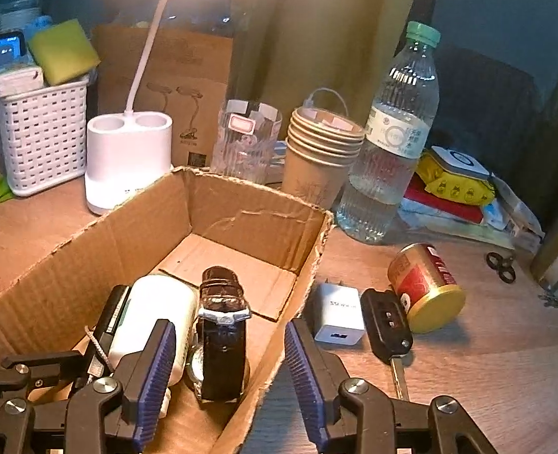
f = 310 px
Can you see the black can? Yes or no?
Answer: No.
Say the depth of the white basket. Give it in inches.
Answer: Roughly 9.3 inches.
Point 101,39 is how far from the camera in inches?
Answer: Its depth is about 9.8 inches.
Point to the white charger, then give the depth in inches.
Answer: 336,316, 8.6 inches
Does the gap between the lens and point 215,60 exceed 5 inches? Yes or no?
Answer: Yes.
Do you have the dark-strapped wristwatch in sight? Yes or no?
Answer: Yes.
